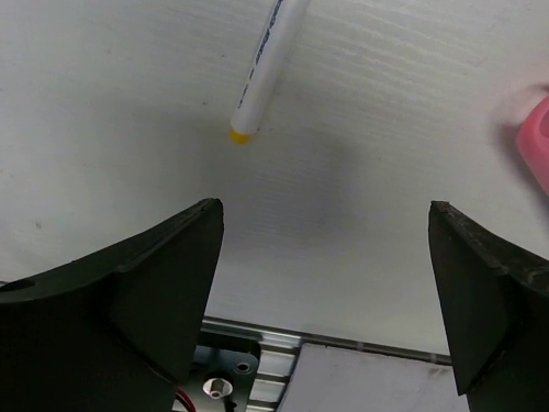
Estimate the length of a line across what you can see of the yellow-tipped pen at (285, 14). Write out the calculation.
Real span ≈ 1.4 cm
Edge pixels: (272, 9), (302, 21)
Span in pixels = √((302 − 272)² + (21 − 9)²) = 32 px
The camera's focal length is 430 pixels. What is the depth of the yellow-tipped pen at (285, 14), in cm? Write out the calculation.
Depth = focal length × real span ÷ span in pixels = 430 × 1.4 ÷ 32 = 18.8 cm
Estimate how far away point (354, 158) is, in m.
0.222
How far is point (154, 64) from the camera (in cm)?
19.6
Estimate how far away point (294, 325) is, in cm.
27.5
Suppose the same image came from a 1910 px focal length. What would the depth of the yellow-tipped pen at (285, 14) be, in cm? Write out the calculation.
Depth = focal length × real span ÷ span in pixels = 1910 × 1.4 ÷ 32 = 83.6 cm
